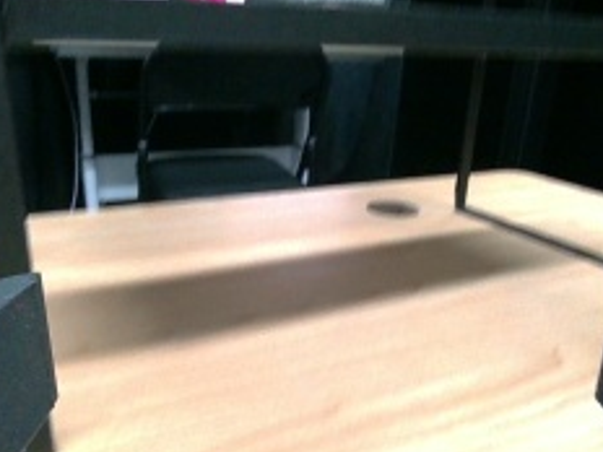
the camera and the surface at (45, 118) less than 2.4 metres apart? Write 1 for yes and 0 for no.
1
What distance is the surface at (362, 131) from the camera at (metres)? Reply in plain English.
Relative to the camera, the surface at (362, 131) sits at a depth of 2.17 metres.
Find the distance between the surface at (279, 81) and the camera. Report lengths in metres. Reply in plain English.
The range from the camera to the surface at (279, 81) is 1.41 metres.
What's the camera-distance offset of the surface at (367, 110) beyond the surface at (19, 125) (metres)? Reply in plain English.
With the surface at (19, 125) set to zero depth, the surface at (367, 110) sits at 0.36 metres.
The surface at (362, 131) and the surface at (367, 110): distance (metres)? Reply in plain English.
Going straight from the surface at (362, 131) to the surface at (367, 110) covers 0.08 metres.
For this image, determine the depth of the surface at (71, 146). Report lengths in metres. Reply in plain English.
From the viewpoint of this photo, the surface at (71, 146) is 1.89 metres away.
